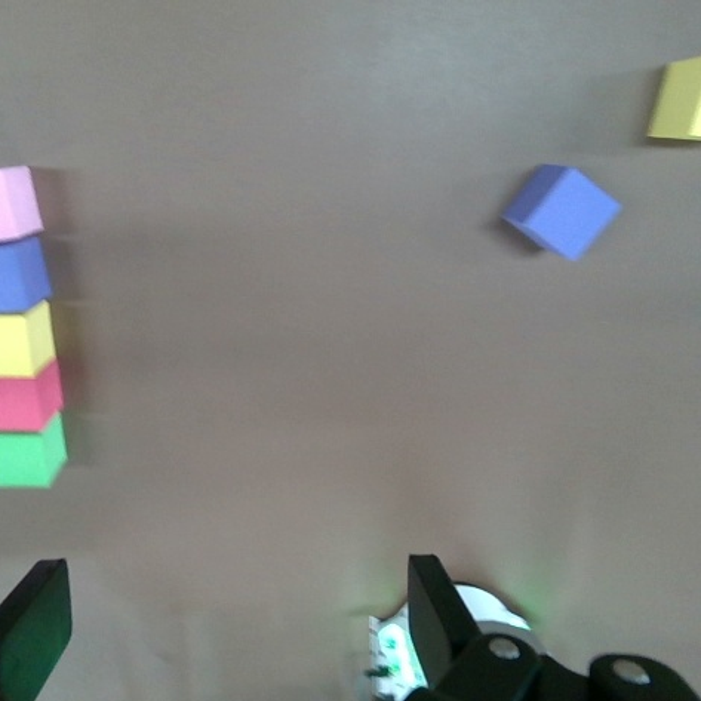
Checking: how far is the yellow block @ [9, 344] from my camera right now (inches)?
About 21 inches.

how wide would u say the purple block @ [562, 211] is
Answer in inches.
About 3 inches.

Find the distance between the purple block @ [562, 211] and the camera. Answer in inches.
About 20 inches.

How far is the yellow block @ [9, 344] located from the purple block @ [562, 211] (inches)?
About 20 inches.

